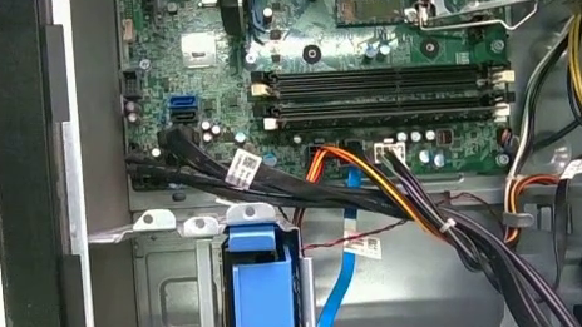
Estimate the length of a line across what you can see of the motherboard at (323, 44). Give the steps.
Physical span ≈ 24.4 cm
Edge pixels: (122, 44), (507, 44)
Span in pixels = 507 - 122 = 385 px
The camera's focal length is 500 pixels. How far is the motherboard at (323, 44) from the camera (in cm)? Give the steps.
Distance = focal length × physical span / span in pixels = 500 × 24.4 / 385 = 31.7 cm
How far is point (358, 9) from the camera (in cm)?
31.4
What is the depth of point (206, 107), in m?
0.313
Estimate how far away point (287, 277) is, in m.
0.180
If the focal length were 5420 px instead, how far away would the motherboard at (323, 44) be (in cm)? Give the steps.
Distance = focal length × physical span / span in pixels = 5420 × 24.4 / 385 = 343.5 cm
